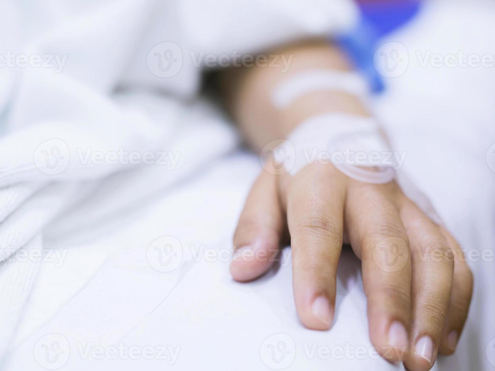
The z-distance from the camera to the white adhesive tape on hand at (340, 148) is 33.4 cm.
